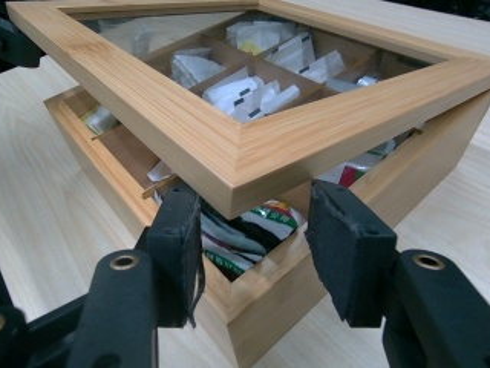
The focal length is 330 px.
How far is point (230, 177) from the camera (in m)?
0.080
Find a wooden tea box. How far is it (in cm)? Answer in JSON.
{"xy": [250, 163], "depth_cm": 8.6}
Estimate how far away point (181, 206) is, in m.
0.082
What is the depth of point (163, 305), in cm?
7.4
